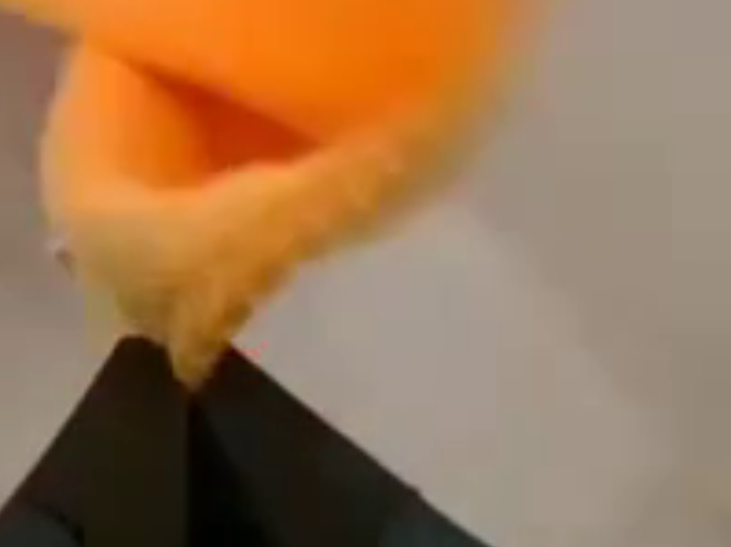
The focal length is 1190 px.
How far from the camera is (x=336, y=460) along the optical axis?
3.30 inches

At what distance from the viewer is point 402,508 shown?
77 millimetres

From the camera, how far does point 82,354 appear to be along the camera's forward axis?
19.1 cm

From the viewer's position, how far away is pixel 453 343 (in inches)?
8.45

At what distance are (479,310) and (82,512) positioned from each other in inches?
5.88

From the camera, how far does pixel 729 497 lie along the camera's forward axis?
237mm

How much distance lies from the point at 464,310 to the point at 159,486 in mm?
142

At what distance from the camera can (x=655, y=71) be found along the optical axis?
0.735 ft

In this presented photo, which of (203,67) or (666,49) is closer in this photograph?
(203,67)

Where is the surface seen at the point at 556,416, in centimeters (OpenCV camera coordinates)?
(3.1, 2.4, 22.3)

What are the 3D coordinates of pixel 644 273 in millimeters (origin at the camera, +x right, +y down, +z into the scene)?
(47, 0, 226)

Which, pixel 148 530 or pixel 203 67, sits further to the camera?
pixel 203 67

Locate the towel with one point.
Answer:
(178, 277)

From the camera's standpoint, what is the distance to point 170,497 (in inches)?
2.97

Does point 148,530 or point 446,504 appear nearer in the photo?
point 148,530

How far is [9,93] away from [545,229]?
0.311 ft

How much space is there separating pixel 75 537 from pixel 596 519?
171mm

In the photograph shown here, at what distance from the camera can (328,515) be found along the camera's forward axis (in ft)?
0.245
